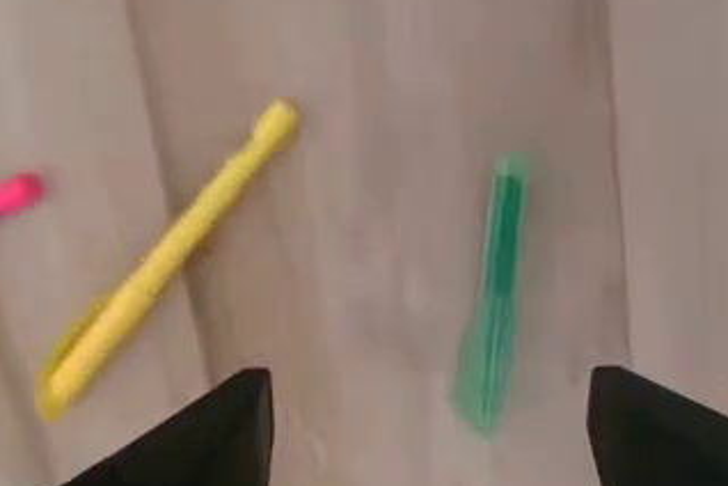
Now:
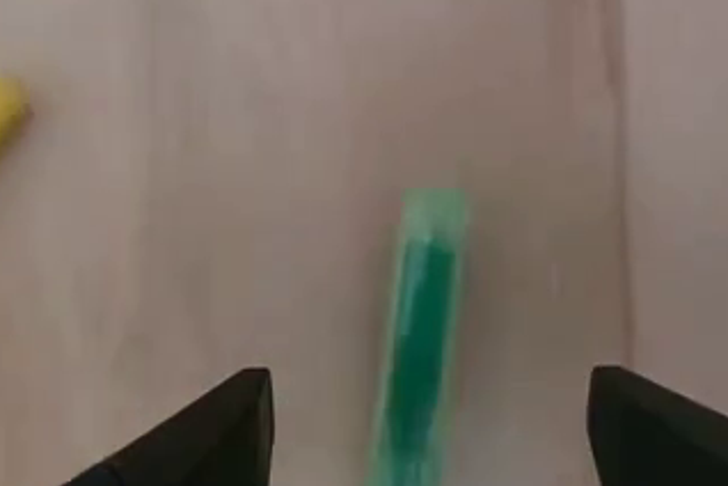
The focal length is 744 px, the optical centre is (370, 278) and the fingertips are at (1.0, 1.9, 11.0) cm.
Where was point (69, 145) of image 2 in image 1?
[324, 130]
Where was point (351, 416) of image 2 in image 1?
[468, 269]
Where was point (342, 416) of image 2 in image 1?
[464, 273]
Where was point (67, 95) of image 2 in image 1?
[322, 106]
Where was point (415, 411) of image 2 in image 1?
[504, 269]
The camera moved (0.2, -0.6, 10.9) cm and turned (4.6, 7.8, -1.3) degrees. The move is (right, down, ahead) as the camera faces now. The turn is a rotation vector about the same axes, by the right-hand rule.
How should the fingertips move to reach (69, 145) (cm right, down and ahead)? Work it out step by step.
In image 1: (324, 130)
Lens distortion: small
Corrected for the turn = (324, 130) rotated by (-4.6, -7.8, 1.3) degrees = (225, 187)
Parallax in x = 225 - 69 = 156 px
Pixels from centre = 225 - 370 = -145 px
Depth = (focal length · move right - pixels from centre · move ahead) / parallax = (744 · 0.2 - (-145) · 10.9) / 156 = (148.8 - (-1580.5)) / 156 = 1729.3 / 156 = 11.1 cm
Right of the camera = (x - centre x) · depth / focal length = (69 - 370) · 11.1 / 744 = -4.5 cm
Down from the camera = (y - centre y) · depth / focal length = (145 - 278) · 11.1 / 744 = -2.0 cm
From the fingertips = (right, down, depth) - fingertips = (-4.5, -2.0, 11.1) - (1.0, 1.9, 11.0) = (-5.5, -3.9, 0.1) cm
Would closing now pinch that exact spot? no
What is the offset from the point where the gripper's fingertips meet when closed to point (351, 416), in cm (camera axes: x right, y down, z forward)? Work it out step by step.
In image 1: (468, 269)
Lens distortion: small
Corrected for the turn = (468, 269) rotated by (-4.6, -7.8, 1.3) degrees = (366, 330)
Parallax in y = 330 - 416 = -86 px
Pixels from centre = 330 - 278 = 52 px
Depth = (focal length · move down - pixels from centre · move ahead) / parallax = (744 · (-0.6) - 52 · 10.9) / (-86) = (-446.4 - 566.8) / (-86) = -1013.2 / (-86) = 11.8 cm
Right of the camera = (x - centre x) · depth / focal length = (351 - 370) · 11.8 / 744 = -0.3 cm
Down from the camera = (y - centre y) · depth / focal length = (416 - 278) · 11.8 / 744 = 2.2 cm
From the fingertips = (right, down, depth) - fingertips = (-0.3, 2.2, 11.8) - (1.0, 1.9, 11.0) = (-1.3, 0.3, 0.8) cm
Would closing now pinch that exact spot? maybe
